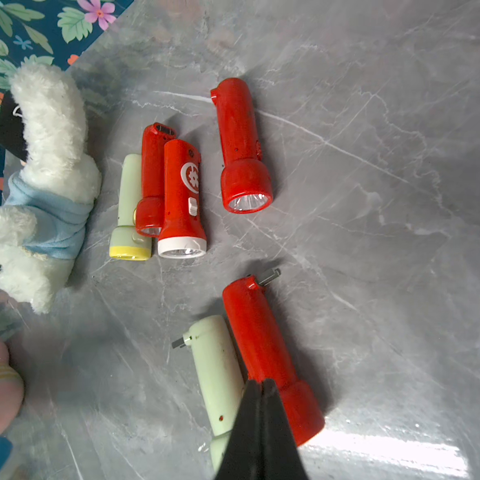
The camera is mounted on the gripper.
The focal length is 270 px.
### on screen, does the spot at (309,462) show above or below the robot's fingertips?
The spot at (309,462) appears below the robot's fingertips in the image.

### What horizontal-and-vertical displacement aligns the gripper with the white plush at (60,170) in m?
Translate 0.252 m left and 0.004 m up.

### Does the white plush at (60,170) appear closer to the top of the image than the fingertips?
Yes.

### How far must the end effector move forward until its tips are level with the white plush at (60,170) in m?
It's 0.286 m.

